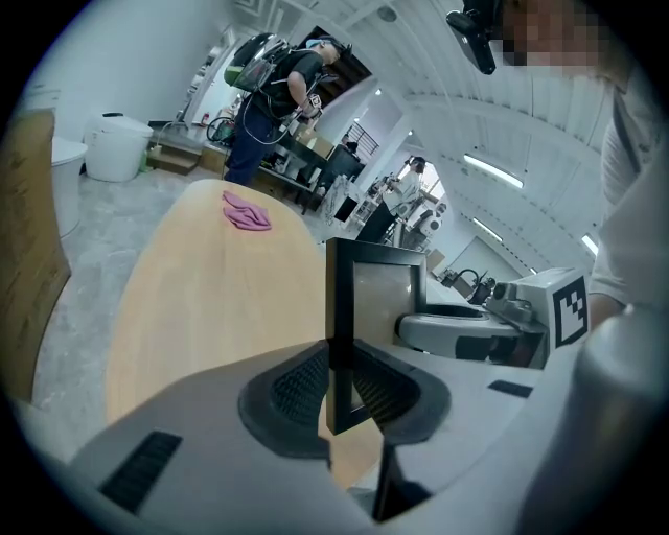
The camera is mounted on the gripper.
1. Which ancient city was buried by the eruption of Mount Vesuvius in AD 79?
Pompeii was buried by the eruption of Mount Vesuvius in AD 79.
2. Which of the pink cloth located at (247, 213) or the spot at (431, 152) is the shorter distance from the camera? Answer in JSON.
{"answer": "pink cloth located at (247, 213)"}
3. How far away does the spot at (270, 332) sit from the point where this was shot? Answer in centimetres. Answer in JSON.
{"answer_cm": 25}
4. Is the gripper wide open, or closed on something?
Closed on a dark frame
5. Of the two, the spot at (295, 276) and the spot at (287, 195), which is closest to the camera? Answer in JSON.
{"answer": "spot at (295, 276)"}
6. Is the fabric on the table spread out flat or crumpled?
Crumpled
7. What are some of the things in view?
Wooden table, pink cloth, dark frame, gripper, people, white toilets, ceiling lights
